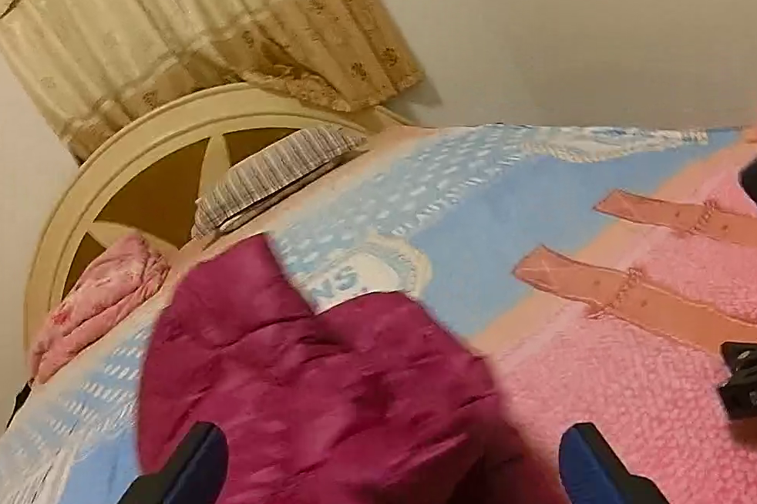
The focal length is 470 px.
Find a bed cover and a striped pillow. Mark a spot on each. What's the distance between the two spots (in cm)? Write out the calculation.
Bed cover: at (598, 262), depth ~ 32.0 cm
Striped pillow: at (307, 154), depth ~ 140.3 cm
Difference across the image ~ 57.7 cm
Depth difference = 140.3 - 32.0 = 108.3 cm
Distance = sqrt(difference across the image**2 + depth difference**2) = sqrt(57.7**2 + 108.3**2) = 122.7 cm
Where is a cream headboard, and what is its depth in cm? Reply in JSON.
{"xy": [144, 178], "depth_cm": 155.6}
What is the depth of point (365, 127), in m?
1.74
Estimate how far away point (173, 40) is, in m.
1.45
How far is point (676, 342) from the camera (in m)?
0.22
